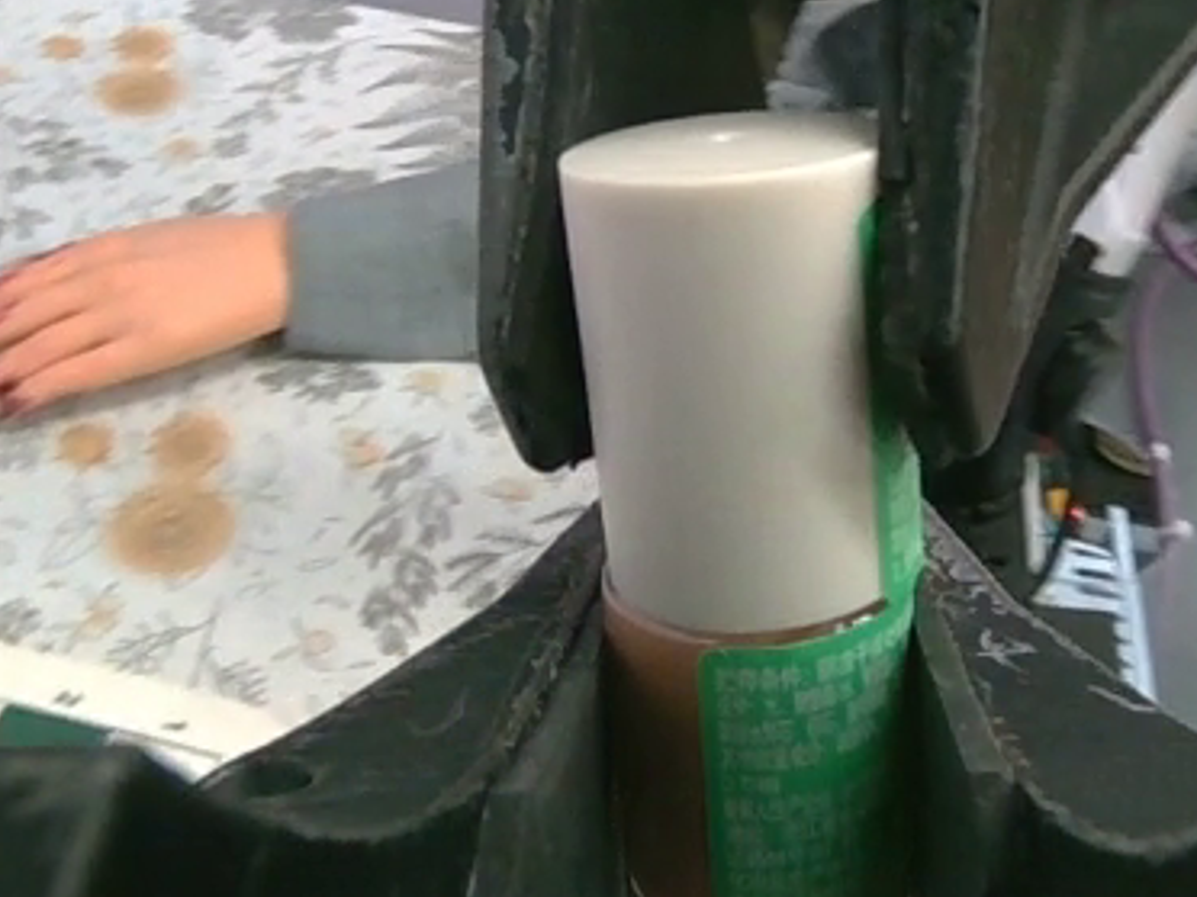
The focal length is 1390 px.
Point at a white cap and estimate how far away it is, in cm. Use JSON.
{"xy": [712, 204], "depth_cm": 8.4}
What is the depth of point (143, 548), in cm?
51.4
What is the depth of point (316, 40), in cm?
75.3
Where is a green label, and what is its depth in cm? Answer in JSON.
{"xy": [799, 702], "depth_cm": 9.7}
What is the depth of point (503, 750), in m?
0.081
